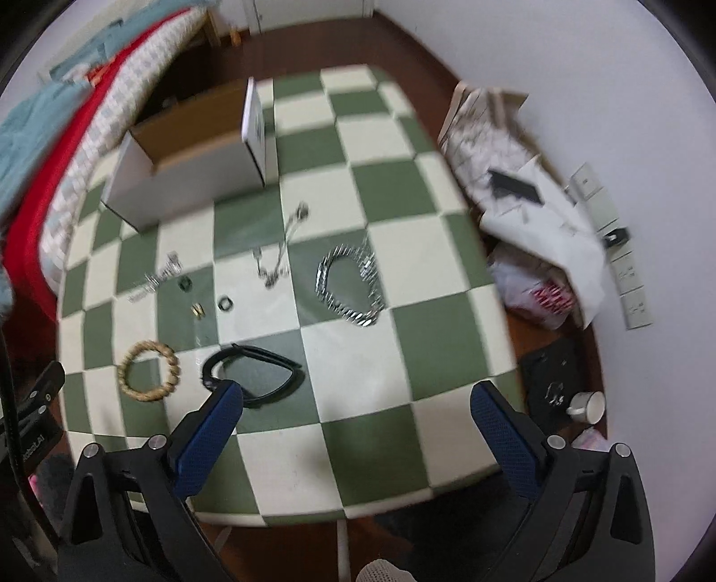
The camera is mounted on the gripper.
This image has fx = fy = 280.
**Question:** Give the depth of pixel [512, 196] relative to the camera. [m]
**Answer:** 0.55 meters, roughly.

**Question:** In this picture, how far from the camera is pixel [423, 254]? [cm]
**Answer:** 24 centimeters.

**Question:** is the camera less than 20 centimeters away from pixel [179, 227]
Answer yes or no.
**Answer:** no

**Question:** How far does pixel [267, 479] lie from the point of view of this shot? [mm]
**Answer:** Around 192 millimeters.

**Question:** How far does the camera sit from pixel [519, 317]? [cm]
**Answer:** Roughly 68 centimeters from the viewpoint.

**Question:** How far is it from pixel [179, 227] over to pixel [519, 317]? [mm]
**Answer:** Roughly 786 millimeters.

